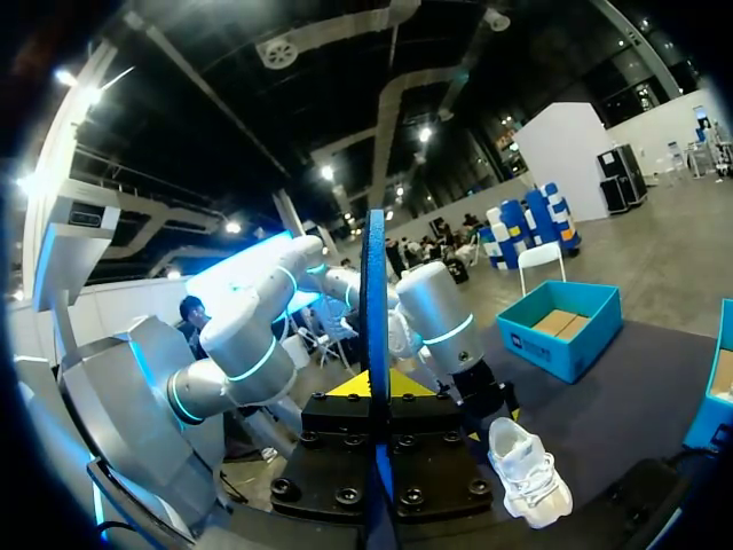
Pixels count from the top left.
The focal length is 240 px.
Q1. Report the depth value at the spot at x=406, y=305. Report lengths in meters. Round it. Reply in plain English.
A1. I'd estimate 0.4 meters.

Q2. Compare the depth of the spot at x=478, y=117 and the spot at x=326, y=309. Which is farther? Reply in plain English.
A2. The spot at x=478, y=117 is the more distant one.

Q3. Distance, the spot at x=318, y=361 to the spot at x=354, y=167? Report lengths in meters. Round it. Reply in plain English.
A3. ~4.9 meters

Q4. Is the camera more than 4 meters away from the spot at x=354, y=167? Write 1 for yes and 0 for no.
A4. 1

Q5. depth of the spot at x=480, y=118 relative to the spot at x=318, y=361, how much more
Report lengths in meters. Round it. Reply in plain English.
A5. Just about 1.0 meters.

